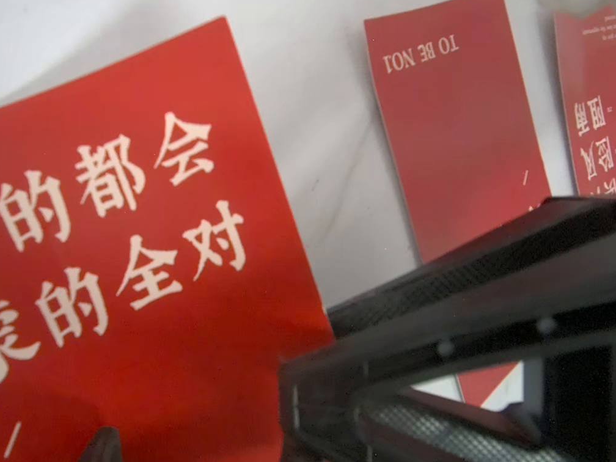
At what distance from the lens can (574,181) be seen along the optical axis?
0.780ft

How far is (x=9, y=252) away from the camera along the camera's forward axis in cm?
7.5

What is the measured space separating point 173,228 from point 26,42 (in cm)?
5.3

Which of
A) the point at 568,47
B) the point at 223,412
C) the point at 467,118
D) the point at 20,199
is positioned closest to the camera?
the point at 20,199

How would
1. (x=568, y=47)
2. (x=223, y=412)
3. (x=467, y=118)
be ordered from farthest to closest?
(x=568, y=47) > (x=467, y=118) > (x=223, y=412)

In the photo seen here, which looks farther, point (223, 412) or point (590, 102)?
point (590, 102)

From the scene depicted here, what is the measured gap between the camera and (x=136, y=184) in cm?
8.6

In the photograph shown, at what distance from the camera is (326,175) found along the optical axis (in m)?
0.137

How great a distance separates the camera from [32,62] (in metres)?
0.082

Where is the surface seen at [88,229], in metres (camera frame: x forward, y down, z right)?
(0.083, 0.000, -0.048)

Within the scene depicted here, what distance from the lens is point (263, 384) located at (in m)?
0.100

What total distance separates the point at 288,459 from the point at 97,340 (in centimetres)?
4.7

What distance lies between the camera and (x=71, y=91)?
0.082 m

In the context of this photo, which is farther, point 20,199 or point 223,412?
point 223,412

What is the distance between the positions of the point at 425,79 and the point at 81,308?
0.145 meters

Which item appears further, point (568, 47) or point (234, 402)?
point (568, 47)

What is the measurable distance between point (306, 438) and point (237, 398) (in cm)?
2.0

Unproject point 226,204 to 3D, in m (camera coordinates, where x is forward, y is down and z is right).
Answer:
(0.093, -0.006, -0.019)

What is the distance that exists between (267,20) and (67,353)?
104 millimetres

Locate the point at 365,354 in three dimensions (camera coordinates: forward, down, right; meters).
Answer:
(0.086, 0.023, 0.010)

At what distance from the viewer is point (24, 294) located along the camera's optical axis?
0.251ft

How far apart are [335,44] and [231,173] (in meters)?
0.072

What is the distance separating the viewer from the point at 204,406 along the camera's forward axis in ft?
0.311
